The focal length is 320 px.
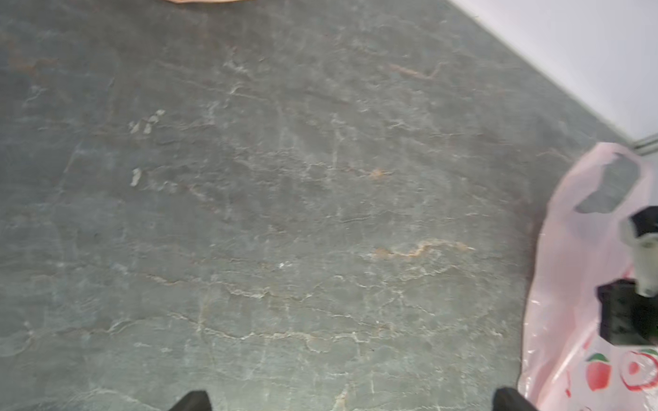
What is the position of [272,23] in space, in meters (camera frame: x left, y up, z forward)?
(0.070, 0.211, 0.418)

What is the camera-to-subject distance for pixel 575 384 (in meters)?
0.482

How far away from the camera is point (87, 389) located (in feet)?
0.855

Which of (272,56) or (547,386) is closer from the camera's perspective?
(272,56)

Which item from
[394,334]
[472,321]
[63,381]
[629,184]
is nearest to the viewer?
[63,381]

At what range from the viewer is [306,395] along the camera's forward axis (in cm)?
32.1

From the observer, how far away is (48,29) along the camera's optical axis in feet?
1.047

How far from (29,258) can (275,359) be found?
0.738 ft

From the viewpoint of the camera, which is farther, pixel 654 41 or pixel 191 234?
pixel 654 41

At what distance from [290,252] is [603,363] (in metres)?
0.592

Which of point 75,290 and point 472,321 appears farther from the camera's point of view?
point 472,321

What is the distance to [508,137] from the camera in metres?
0.558

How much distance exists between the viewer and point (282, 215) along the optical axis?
36.0 centimetres

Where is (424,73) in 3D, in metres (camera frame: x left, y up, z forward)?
(-0.152, 0.192, 0.510)

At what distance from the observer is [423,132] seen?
1.567ft

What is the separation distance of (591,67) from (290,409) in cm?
80.6

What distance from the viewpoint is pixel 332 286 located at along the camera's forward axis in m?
0.362

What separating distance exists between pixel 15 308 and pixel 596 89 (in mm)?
981

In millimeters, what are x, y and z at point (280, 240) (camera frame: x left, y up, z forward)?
(52, -37, 352)

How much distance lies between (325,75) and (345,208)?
0.169 meters

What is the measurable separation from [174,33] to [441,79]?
383mm

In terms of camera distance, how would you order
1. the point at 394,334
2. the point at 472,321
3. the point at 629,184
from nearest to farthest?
the point at 394,334, the point at 472,321, the point at 629,184

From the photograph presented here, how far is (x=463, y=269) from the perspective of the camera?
0.445m
